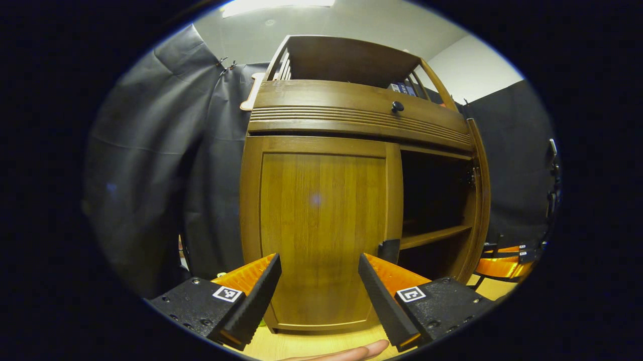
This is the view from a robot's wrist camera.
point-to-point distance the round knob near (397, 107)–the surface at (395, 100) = 5 cm
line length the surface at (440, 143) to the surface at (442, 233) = 24 cm
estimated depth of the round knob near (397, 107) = 25 cm
